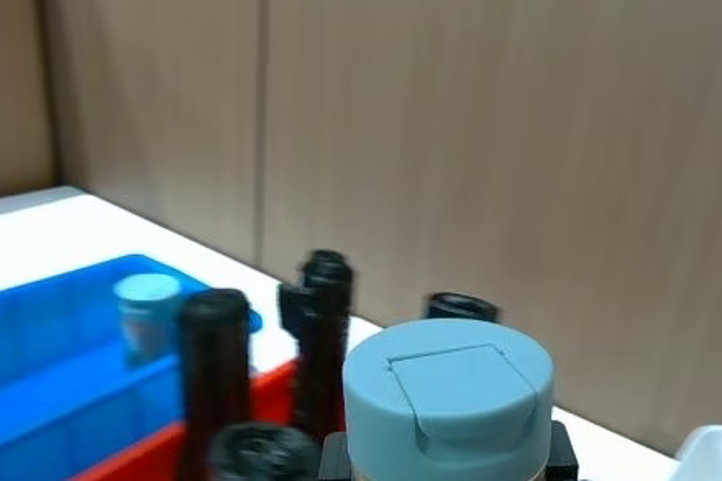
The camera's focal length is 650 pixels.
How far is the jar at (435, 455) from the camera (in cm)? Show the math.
Real size ≈ 4.2 cm
Edge pixels: (351, 462), (549, 446)
Size in the image = √((549 - 351)² + (462 - 446)²) = 199 px
Distance from the camera = focal length · real size / size in the image = 650 · 4.2 / 199 = 13.7 cm
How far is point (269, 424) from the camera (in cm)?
27.4
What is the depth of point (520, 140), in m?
0.540
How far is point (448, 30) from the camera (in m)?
0.549
